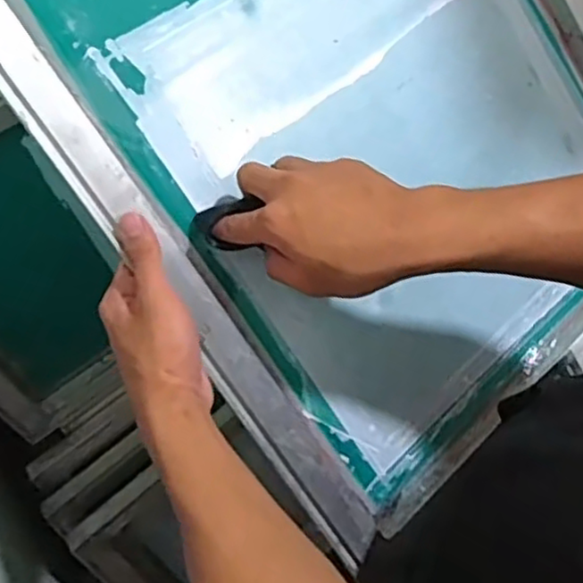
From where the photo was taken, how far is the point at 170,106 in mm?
482

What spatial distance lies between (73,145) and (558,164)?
0.43 m

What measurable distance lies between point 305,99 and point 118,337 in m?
0.22

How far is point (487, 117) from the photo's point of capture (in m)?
0.58

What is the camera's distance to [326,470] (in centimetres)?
54.6

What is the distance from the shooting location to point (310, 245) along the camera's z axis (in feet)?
1.36

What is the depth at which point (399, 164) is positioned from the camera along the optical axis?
547mm

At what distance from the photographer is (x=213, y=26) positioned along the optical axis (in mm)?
480

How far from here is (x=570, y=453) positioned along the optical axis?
381mm

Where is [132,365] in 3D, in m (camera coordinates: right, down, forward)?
(-0.100, 0.042, 0.458)

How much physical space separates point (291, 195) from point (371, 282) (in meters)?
0.07

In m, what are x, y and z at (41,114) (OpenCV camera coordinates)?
(-0.162, -0.117, 0.434)

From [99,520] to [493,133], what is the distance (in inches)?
27.47

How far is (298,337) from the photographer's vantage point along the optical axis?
0.55 m

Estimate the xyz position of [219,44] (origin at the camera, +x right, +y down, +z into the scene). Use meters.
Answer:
(-0.054, -0.187, 0.484)

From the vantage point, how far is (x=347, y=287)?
42.0cm

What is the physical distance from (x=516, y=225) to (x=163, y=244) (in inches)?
9.07
